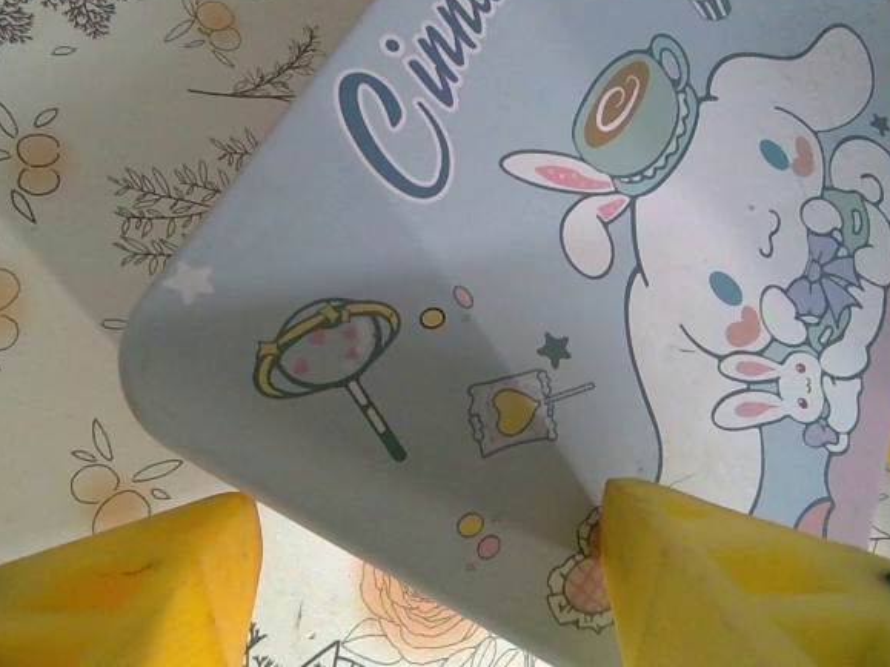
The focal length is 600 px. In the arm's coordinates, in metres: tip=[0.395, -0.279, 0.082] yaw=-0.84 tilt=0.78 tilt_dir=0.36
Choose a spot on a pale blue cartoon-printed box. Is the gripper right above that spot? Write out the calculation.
Pale blue cartoon-printed box: pixel (560, 240)
Where the gripper would land: (428, 518)
Error right in the picture: about 0.020 m
Error up in the picture: about 0.044 m
Picture right, in the arm's axes = (cos(yaw), sin(yaw)) = (cos(-0.84), sin(-0.84)) = (0.667, -0.745)
Picture up, in the arm's axes = (-sin(yaw), cos(yaw)) = (0.745, 0.667)
Move = error right * picture right + error up * picture up = 0.020 * (0.667, -0.745) + 0.044 * (0.745, 0.667) = (0.046, 0.014) m
Goal = tip + move = (0.395, -0.279) + (0.046, 0.014) = (0.441, -0.265) m
Distance to move = sqrt(0.046^2 + 0.014^2) = 0.048 m
Lined up (within 0.02 m)? 0.048 >= 0.02, so no
